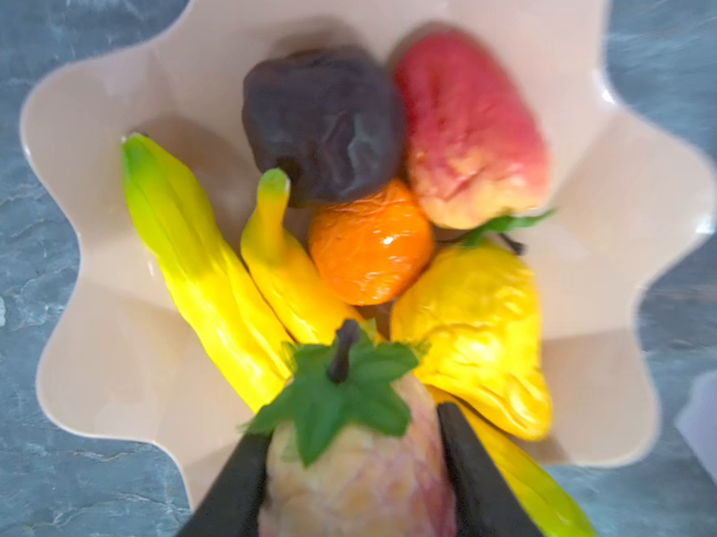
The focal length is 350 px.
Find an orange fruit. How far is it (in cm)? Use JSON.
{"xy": [370, 247], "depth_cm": 14.6}
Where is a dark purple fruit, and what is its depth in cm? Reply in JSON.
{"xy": [322, 121], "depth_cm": 11.4}
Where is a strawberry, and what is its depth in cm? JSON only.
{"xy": [354, 465], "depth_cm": 6.3}
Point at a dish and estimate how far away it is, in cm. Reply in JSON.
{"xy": [626, 182], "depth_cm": 14.1}
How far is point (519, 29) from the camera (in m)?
0.13
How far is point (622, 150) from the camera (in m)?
0.14
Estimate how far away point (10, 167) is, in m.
0.18
